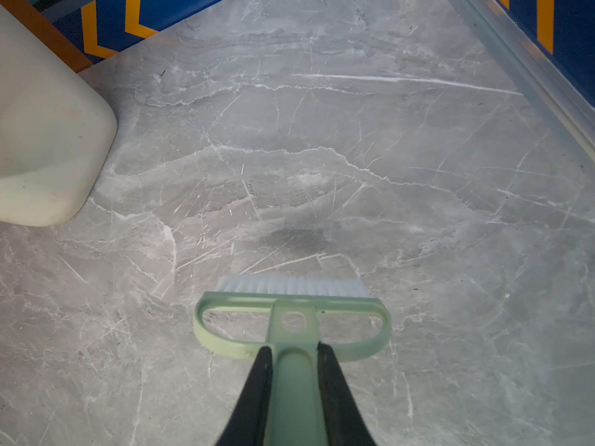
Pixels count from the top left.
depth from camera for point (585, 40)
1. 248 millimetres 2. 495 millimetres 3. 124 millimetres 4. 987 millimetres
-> 1
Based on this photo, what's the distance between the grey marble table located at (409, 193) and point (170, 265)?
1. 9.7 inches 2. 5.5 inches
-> 1
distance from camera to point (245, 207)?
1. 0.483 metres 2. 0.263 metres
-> 2
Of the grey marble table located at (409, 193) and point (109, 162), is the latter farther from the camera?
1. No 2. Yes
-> 2
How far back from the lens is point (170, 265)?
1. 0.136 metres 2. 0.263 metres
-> 2
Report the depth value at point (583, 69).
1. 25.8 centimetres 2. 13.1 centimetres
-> 1
